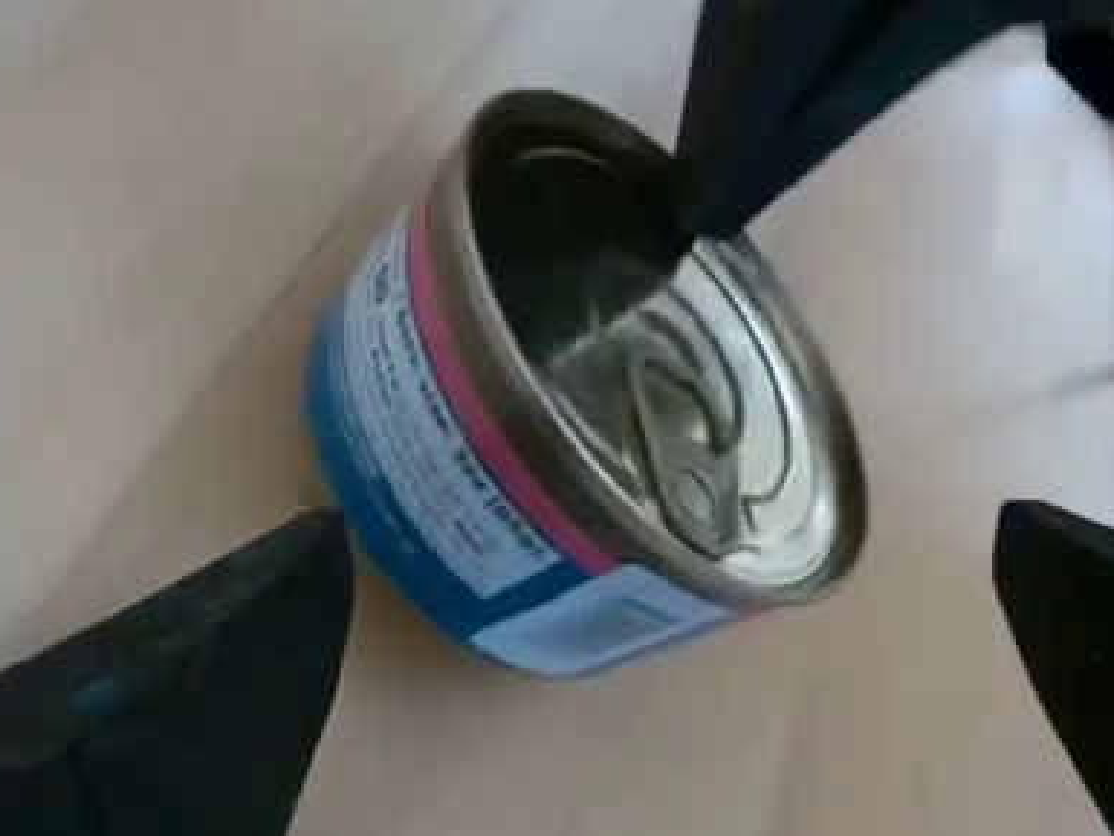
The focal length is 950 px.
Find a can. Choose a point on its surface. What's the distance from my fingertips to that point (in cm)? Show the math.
Where the fingertips would meet: pixel (668, 566), depth ≈ 10.9 cm
Can: pixel (580, 418), depth ≈ 13.0 cm
Forward = object depth − fingertip depth = 13.0 − 10.9 = 2.1 cm
Right of the fingertips ≈ -1.0 cm
Down from the fingertips ≈ -1.7 cm
Straight-line distance = √(forward² + right² + down²) = √(2.1² + (-1.0)² + (-1.7)²) = 2.9 cm
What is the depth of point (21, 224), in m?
0.139
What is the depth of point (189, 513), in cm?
14.3
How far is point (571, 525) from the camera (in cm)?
12.5
